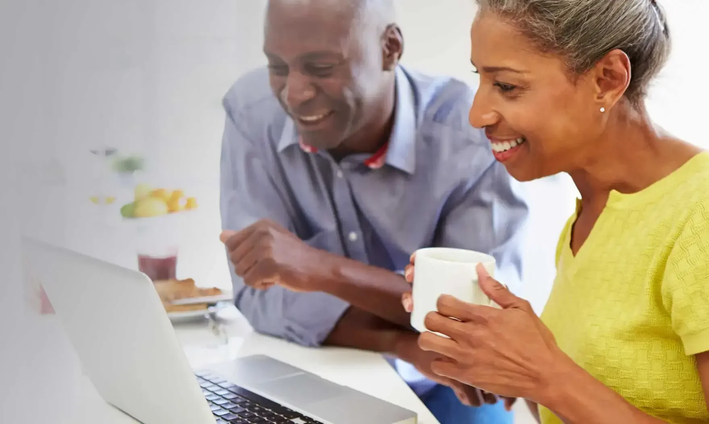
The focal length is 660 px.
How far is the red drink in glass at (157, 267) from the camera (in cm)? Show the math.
Edge pixels: (138, 267), (176, 267)
Physical size ≈ 6.5 cm
Apparent size = 176 − 138 = 38 px
Distance from the camera = focal length × physical size / apparent size = 660 × 6.5 / 38 = 112.9 cm
